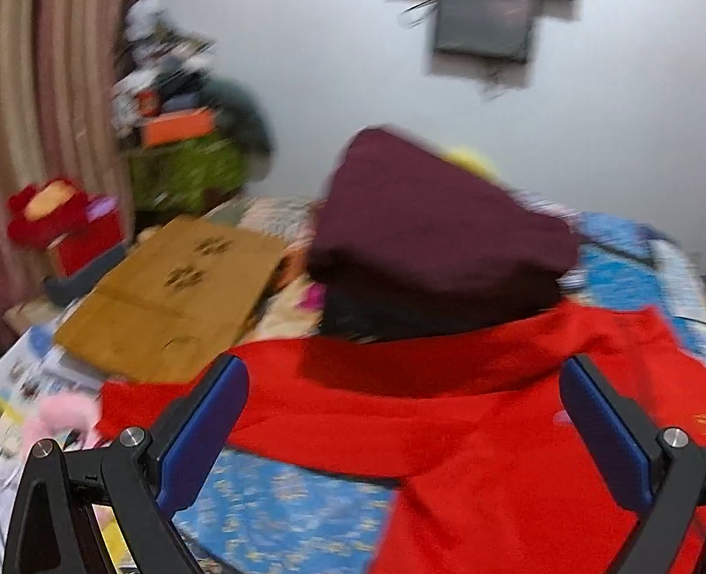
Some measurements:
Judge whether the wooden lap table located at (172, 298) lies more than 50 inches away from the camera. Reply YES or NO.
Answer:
NO
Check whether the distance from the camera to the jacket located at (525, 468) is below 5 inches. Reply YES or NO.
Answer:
NO
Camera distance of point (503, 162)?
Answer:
54.0 inches
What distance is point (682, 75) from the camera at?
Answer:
34.4 inches
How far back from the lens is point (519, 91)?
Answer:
47.0 inches
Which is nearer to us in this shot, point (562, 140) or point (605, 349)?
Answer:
point (605, 349)
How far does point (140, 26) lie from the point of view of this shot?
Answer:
49.7 inches
